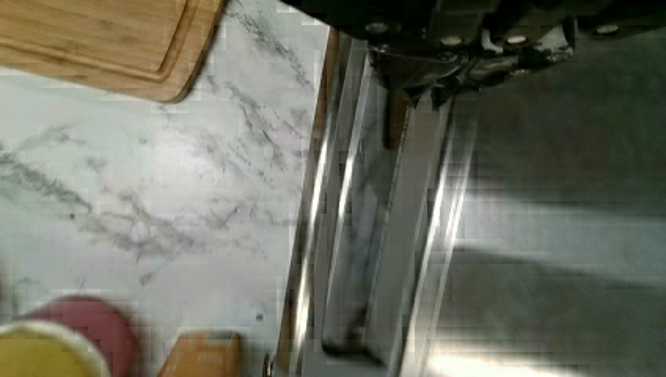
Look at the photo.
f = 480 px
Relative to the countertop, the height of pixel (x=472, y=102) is 211 mm.
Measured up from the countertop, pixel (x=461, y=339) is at 207 mm.
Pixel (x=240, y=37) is 0 mm above the countertop.
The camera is 436 mm above the countertop.
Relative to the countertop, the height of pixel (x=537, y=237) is 209 mm.
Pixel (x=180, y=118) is 0 mm above the countertop.
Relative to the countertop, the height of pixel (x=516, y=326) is 208 mm.
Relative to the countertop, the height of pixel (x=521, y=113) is 210 mm.
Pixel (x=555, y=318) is 208 mm above the countertop.
